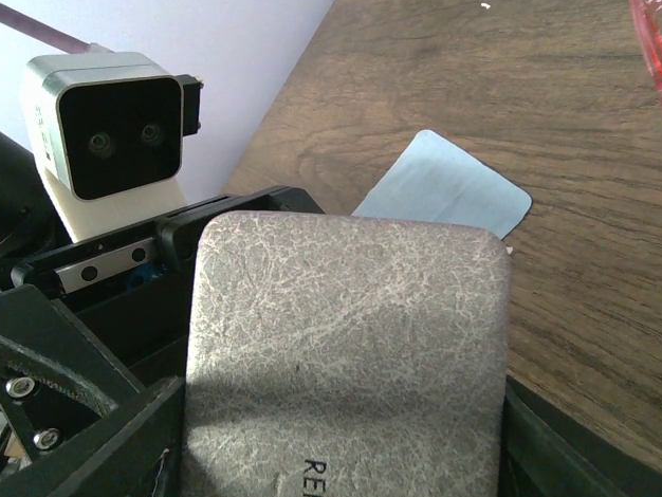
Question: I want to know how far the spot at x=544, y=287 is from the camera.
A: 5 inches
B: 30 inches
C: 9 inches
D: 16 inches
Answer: C

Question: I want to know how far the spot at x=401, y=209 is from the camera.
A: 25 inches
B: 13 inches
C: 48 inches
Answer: B

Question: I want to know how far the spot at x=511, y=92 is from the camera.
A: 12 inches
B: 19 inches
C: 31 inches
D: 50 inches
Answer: A

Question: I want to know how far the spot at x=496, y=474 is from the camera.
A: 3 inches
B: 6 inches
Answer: A

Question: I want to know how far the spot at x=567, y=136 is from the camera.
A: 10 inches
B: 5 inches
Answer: A

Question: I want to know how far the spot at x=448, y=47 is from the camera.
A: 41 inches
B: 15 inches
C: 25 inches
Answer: B

